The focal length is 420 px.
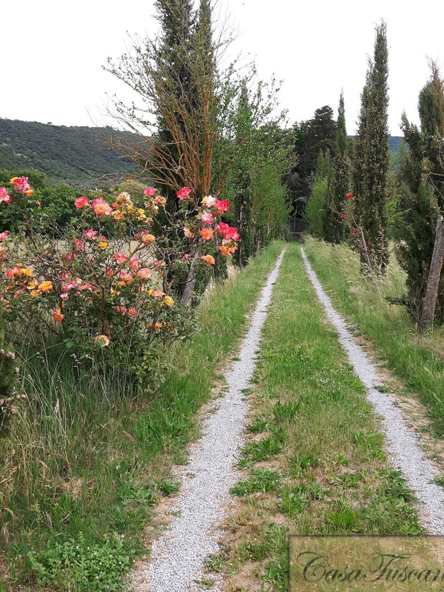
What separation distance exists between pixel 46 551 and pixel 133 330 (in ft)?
6.72

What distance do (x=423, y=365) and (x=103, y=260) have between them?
383 cm

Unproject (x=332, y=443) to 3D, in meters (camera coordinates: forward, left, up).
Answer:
(3.27, -0.88, -1.17)

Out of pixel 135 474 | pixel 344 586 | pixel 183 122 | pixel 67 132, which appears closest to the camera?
pixel 344 586

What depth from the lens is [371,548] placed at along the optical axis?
2.19m

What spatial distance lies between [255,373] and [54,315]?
2.57m

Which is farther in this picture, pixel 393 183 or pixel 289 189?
pixel 289 189

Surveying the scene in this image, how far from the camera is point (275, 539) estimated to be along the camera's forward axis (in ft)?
7.55

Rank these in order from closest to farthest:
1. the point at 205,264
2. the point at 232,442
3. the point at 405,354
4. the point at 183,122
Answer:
the point at 232,442
the point at 205,264
the point at 405,354
the point at 183,122

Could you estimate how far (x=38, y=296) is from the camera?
3.68 metres

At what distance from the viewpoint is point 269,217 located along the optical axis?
972 inches

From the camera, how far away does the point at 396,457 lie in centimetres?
321

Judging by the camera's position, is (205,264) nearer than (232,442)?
No

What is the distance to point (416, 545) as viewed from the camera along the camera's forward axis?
87.5 inches

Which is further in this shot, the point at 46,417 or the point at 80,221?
the point at 80,221

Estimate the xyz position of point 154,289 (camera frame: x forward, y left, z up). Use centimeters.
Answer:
(393, 63, 6)

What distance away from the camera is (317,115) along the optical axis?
40.0 m

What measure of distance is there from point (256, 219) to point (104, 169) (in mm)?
6878

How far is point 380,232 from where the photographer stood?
11521 millimetres

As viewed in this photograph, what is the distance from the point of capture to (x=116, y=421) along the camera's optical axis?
334 centimetres

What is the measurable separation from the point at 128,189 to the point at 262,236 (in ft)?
50.9

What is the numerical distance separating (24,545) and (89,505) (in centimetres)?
41

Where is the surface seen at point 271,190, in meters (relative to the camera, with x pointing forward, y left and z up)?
(19.94, -2.39, 5.04)
